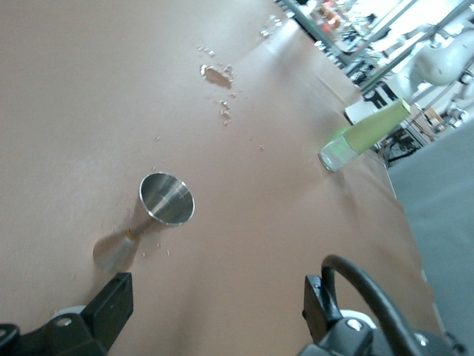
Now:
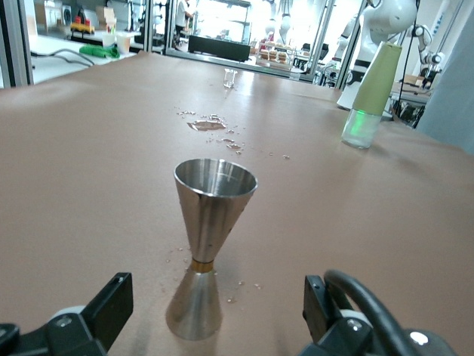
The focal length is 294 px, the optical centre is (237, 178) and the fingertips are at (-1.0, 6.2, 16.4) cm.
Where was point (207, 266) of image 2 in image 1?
[136, 239]
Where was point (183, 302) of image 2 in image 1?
[110, 247]
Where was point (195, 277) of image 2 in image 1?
[124, 239]
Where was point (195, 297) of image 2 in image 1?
[119, 249]
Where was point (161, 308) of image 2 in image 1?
[94, 238]
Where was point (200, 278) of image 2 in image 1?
[128, 242]
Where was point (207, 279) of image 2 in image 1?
[132, 244]
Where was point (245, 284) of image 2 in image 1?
[161, 247]
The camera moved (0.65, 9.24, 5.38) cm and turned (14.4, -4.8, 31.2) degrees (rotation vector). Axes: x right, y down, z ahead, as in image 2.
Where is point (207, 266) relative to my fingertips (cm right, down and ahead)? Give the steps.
In image 1: (136, 239)
Lens distortion: small
With the camera's turn undone = (136, 239) rotated by (-14.4, 4.8, -31.2) degrees = (223, 359)
Parallax in y = 359 - 266 = 93 px
Pixels from centre = 359 - 178 = 181 px
Depth = (focal length · move down - pixels from centre · move ahead) / parallax = (294 · 9.24 - 181 · 5.38) / 93 = (2716.56 - 973.78) / 93 = 1742.78 / 93 = 18.7 cm
Right of the camera = (x - centre x) · depth / focal length = (207 - 237) · 18.7 / 294 = -1.9 cm
Down from the camera = (y - centre y) · depth / focal length = (266 - 178) · 18.7 / 294 = 5.6 cm
Offset = (right, down, depth) - fingertips = (-1.9, 5.6, 18.7) - (-1.0, 6.2, 16.4) = (-0.9, -0.6, 2.3) cm
Between the fingers? no
